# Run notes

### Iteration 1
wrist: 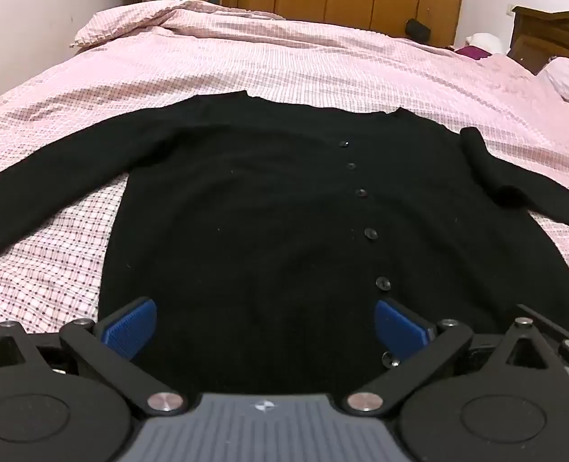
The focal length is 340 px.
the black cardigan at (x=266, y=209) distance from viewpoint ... 28.6cm
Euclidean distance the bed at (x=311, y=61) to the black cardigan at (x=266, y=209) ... 64.0cm

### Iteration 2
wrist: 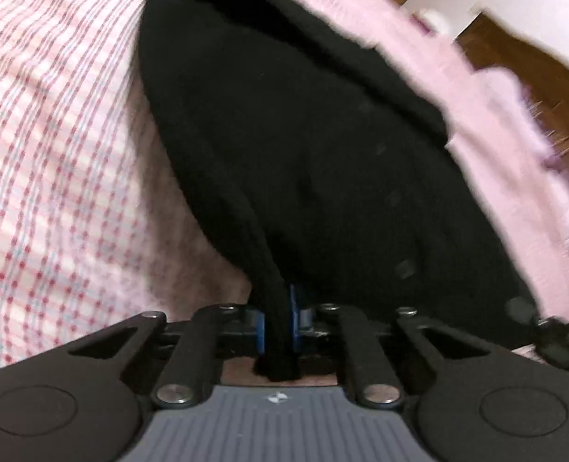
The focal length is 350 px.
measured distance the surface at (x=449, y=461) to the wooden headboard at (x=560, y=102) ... 192.6cm
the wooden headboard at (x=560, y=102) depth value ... 125.2cm

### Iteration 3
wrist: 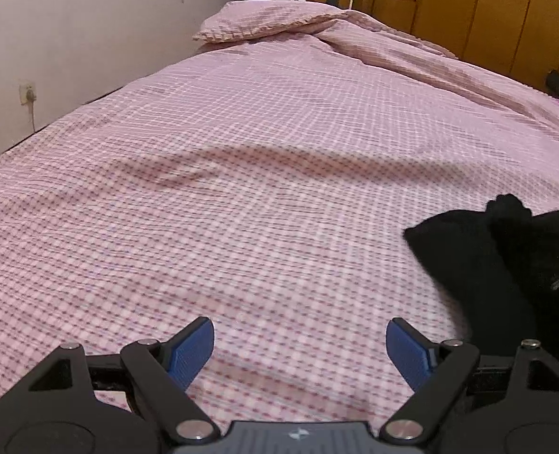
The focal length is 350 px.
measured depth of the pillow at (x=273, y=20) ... 83.5cm
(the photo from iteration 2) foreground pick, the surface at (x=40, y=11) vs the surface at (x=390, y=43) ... the surface at (x=40, y=11)

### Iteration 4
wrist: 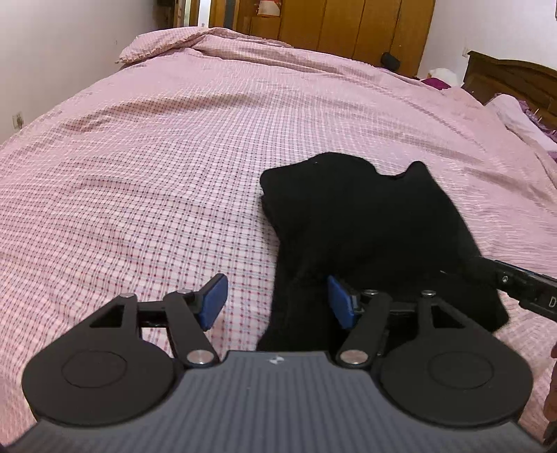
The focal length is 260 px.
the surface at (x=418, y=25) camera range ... 198.1cm
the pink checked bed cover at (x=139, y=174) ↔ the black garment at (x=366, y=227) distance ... 25.8cm
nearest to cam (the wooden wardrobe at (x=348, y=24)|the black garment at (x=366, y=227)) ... the black garment
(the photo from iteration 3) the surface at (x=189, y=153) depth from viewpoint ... 32.6cm
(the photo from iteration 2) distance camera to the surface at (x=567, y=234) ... 99.4cm
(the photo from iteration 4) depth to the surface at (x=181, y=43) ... 84.6cm
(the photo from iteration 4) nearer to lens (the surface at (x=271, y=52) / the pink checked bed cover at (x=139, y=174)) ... the pink checked bed cover at (x=139, y=174)
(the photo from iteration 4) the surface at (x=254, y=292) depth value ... 20.1cm
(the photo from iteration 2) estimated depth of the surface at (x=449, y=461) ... 4.3cm
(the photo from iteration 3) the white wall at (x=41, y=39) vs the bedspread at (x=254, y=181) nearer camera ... the bedspread
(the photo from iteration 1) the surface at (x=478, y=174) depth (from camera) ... 39.1cm
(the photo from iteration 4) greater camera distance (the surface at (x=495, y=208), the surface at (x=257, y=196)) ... the surface at (x=495, y=208)
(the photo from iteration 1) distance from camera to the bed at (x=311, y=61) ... 77.5cm
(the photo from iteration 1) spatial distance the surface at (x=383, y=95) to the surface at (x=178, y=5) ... 85.3cm
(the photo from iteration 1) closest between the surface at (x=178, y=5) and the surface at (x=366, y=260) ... the surface at (x=366, y=260)
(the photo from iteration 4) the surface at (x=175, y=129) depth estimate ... 37.2cm
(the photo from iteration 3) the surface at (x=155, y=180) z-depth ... 31.4cm
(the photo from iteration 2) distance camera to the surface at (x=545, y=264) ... 62.6cm
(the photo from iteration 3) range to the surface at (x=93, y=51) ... 140.6cm
